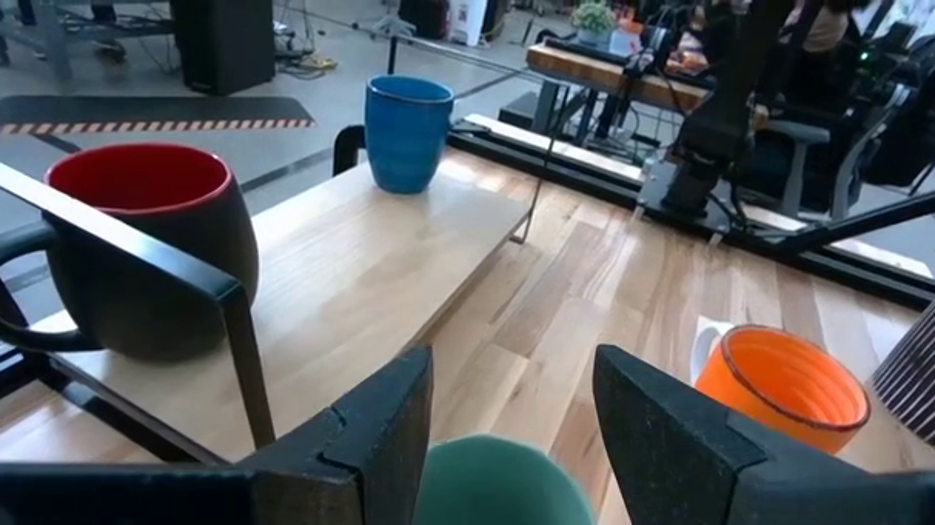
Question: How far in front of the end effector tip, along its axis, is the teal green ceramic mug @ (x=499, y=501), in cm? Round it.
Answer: 9 cm ahead.

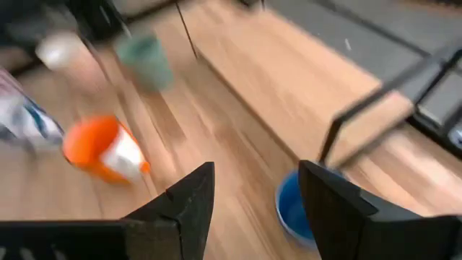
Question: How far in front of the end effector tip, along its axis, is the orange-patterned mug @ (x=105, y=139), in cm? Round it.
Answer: 25 cm ahead.

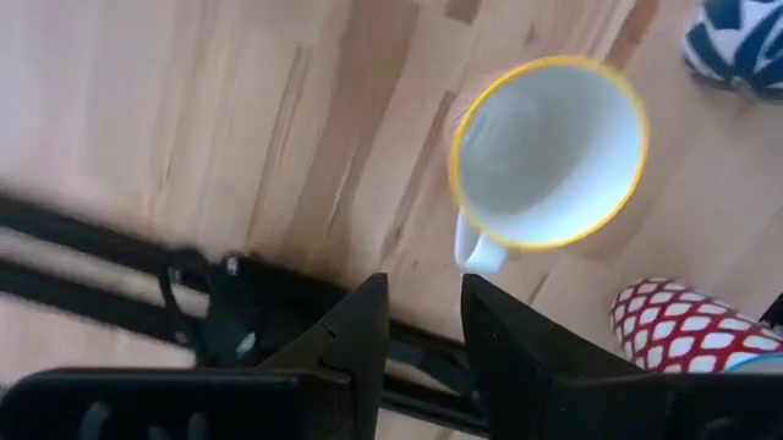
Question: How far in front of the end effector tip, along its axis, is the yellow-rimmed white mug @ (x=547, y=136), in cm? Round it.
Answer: 18 cm ahead.

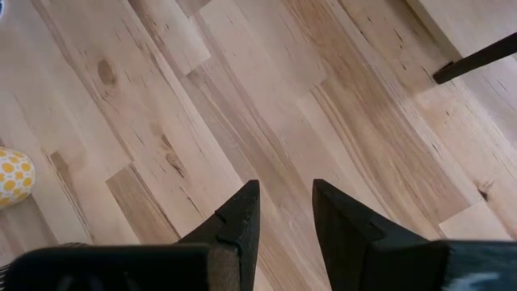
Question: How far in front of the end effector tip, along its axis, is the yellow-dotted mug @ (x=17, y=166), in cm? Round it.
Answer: 16 cm ahead.

